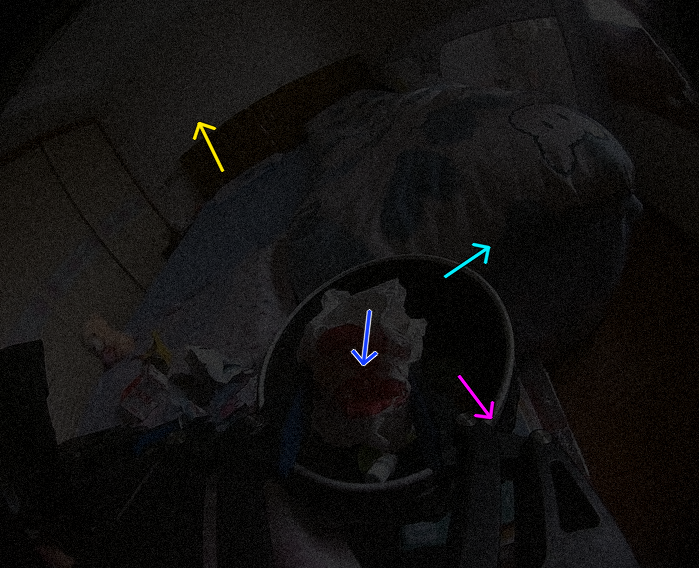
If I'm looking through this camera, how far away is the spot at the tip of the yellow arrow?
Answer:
approx. 165.1cm
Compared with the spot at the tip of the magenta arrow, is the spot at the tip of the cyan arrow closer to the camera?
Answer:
no
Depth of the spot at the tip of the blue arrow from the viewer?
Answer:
approx. 9.7cm
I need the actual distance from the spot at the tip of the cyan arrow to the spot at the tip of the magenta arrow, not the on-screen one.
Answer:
approx. 21.4cm
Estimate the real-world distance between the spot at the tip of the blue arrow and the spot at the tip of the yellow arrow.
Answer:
approx. 255.6cm
